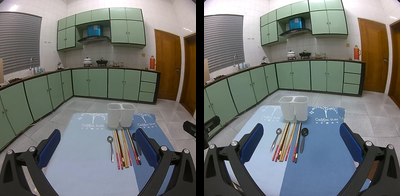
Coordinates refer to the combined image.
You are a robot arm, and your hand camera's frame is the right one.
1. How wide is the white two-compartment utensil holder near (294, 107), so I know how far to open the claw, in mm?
147 millimeters
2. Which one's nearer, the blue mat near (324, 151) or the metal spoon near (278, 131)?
The blue mat
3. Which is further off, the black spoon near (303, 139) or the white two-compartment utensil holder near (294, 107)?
The white two-compartment utensil holder
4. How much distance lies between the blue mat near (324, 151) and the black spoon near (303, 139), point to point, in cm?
10.7 centimeters
